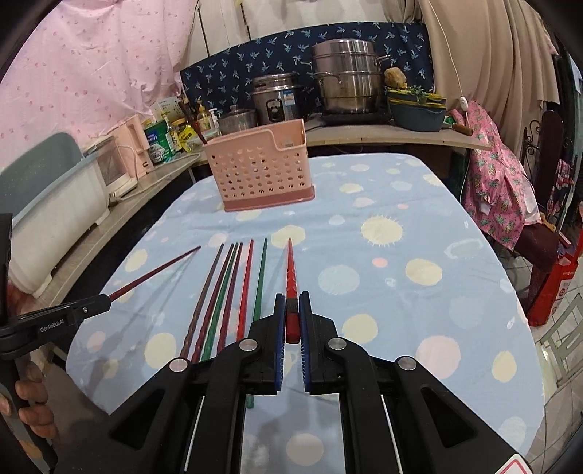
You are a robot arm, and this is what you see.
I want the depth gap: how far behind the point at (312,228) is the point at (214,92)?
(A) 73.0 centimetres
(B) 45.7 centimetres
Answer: A
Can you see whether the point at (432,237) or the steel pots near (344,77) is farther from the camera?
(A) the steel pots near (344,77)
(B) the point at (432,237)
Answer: A
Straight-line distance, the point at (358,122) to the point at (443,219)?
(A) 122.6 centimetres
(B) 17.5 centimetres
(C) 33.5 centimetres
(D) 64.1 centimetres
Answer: D
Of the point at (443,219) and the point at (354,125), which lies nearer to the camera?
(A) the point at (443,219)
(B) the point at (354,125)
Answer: A
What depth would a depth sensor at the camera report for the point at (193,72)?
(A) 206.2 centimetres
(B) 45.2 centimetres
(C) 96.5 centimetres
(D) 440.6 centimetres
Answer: C
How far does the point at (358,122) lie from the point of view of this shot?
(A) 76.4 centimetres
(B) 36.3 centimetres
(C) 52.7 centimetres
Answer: A
